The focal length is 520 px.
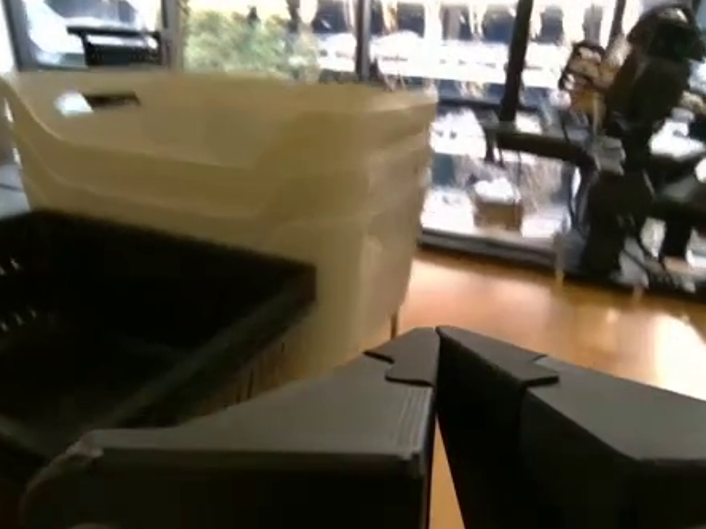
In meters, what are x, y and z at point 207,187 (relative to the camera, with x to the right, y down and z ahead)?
(-0.062, -0.033, 0.226)

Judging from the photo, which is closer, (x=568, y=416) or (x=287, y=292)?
(x=568, y=416)

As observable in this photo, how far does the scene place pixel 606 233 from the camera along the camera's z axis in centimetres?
73.0

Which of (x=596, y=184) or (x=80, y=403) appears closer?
(x=80, y=403)

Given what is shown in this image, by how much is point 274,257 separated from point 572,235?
2.482 ft

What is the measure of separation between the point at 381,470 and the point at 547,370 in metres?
0.042

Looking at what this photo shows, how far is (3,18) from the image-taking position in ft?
12.280

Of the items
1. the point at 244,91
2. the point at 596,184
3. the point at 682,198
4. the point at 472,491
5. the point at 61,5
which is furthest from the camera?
the point at 61,5

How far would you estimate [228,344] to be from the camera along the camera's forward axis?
6.44 inches

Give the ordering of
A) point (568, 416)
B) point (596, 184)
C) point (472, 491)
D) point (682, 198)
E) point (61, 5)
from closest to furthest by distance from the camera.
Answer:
point (568, 416) < point (472, 491) < point (596, 184) < point (682, 198) < point (61, 5)

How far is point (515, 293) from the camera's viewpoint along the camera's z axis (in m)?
0.728

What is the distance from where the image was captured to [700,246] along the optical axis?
0.967 meters

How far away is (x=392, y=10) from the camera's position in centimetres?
296.5

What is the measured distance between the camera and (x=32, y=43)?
12.572 ft

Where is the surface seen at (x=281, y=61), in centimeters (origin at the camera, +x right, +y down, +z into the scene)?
(-44.7, -127.6, 326.1)

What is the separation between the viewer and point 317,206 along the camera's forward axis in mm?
210

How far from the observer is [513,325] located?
25.09 inches

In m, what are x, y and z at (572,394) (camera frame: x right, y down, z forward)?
(0.026, 0.015, 0.060)

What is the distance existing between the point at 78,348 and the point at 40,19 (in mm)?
4411

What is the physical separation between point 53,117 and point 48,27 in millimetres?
4288

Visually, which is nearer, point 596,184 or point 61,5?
point 596,184

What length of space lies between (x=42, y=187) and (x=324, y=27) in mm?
3151

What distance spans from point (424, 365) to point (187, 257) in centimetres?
17.5
